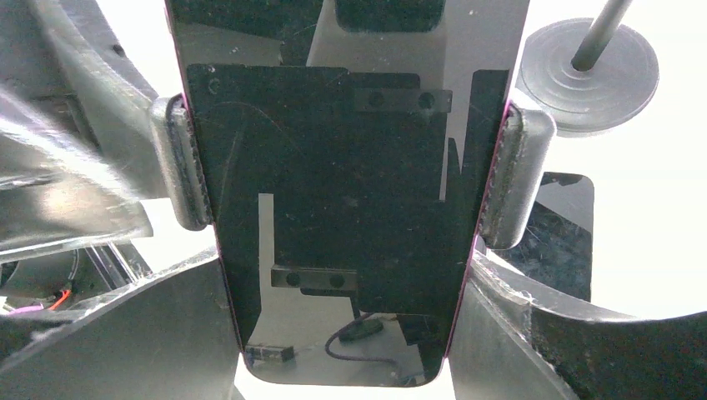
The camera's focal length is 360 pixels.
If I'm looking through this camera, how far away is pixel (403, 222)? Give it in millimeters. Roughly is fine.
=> 88
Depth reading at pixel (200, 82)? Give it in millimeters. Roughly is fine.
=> 76
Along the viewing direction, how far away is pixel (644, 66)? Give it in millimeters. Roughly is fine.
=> 278
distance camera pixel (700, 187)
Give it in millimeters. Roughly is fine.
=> 253
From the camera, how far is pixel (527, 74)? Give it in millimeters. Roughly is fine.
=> 304
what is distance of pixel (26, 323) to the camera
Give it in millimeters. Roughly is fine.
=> 42
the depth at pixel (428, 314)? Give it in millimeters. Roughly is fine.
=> 102
